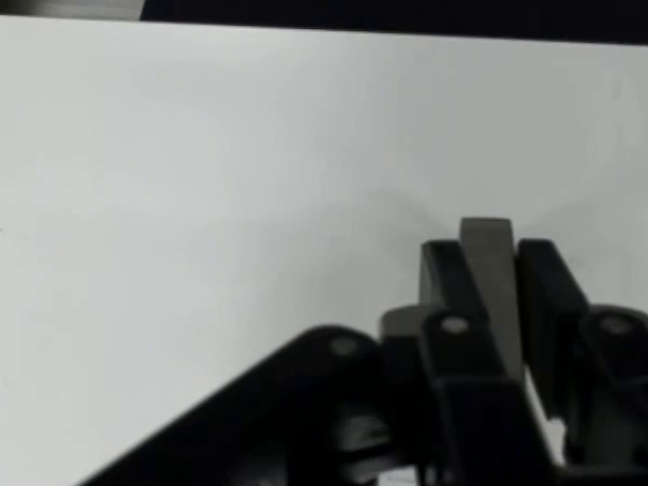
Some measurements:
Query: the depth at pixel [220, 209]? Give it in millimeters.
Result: From the viewpoint of this photo, pixel [220, 209] is 230 millimeters away.
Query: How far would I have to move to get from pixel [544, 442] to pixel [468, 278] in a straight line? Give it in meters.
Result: The 3D distance between pixel [544, 442] and pixel [468, 278] comes to 0.058 meters.
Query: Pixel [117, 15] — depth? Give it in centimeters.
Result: In this image, the depth of pixel [117, 15] is roughly 81.0 centimeters.
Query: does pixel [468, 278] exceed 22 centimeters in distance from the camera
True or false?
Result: False.
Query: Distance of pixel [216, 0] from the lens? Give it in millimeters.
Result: In camera coordinates, pixel [216, 0] has a depth of 397 millimeters.
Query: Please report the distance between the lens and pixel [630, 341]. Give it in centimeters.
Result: Pixel [630, 341] has a depth from the camera of 12.3 centimeters.
